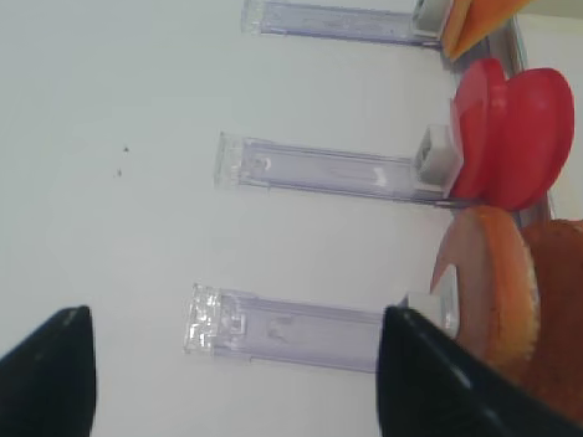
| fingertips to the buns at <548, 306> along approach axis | 13.2cm |
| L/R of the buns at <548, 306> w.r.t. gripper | Right |
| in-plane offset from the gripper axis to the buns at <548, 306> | Right: 14.1cm, down: 7.8cm |
